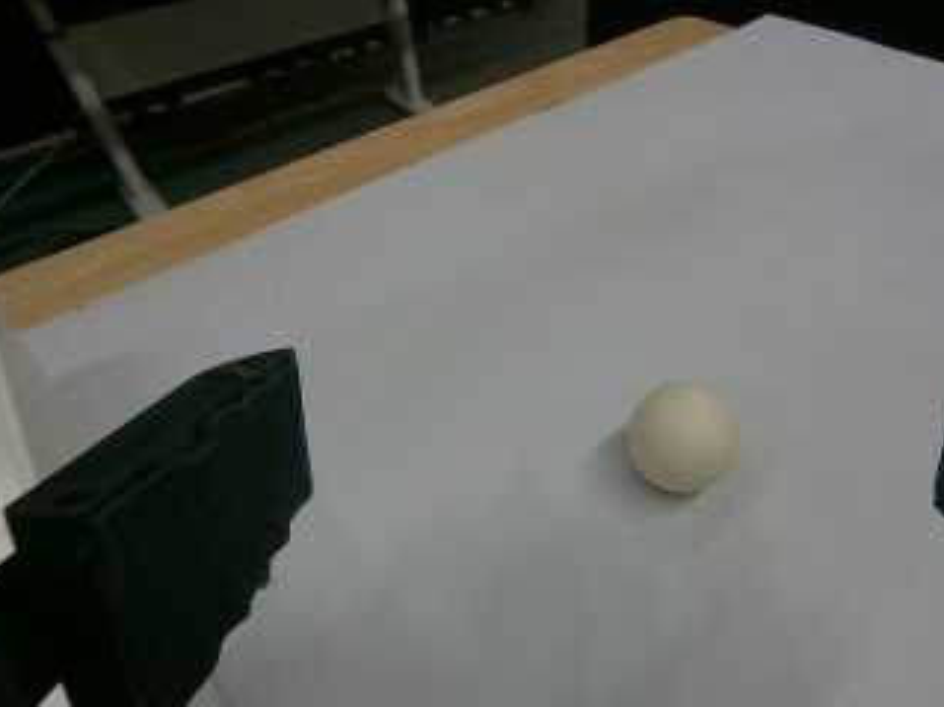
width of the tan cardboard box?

tan cardboard box not visible

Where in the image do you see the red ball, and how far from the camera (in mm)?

red ball not found

